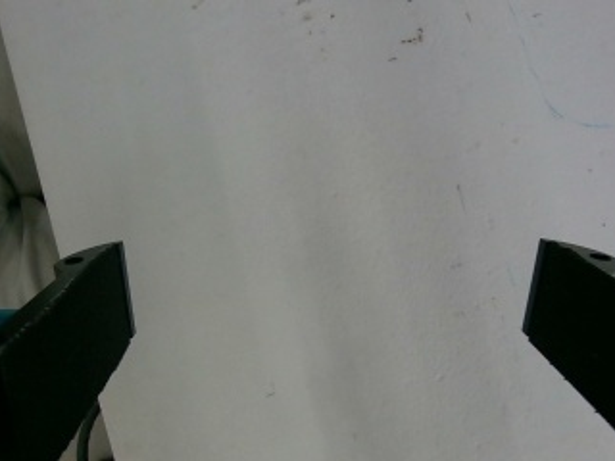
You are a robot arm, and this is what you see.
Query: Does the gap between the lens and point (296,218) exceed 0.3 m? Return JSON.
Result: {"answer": false}
